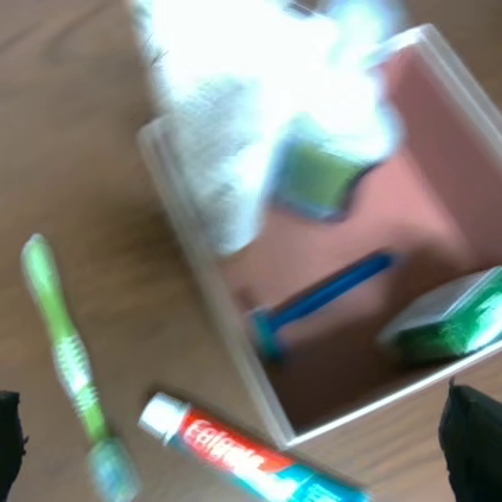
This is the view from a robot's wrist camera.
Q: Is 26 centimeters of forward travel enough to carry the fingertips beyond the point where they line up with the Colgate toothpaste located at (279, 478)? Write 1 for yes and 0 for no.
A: 1
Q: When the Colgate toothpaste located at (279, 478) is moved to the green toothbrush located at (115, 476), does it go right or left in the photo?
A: left
